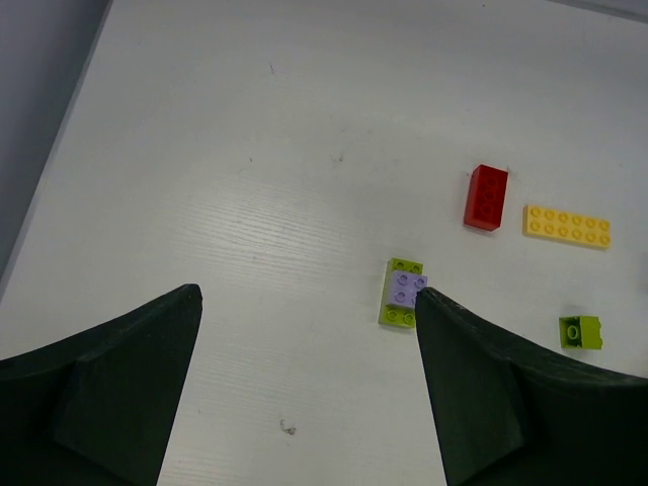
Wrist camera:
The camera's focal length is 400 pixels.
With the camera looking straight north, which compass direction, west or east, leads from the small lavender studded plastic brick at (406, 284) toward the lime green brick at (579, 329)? east
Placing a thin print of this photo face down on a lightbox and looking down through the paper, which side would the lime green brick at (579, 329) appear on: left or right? left
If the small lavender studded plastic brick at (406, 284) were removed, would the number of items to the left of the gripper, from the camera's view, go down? no
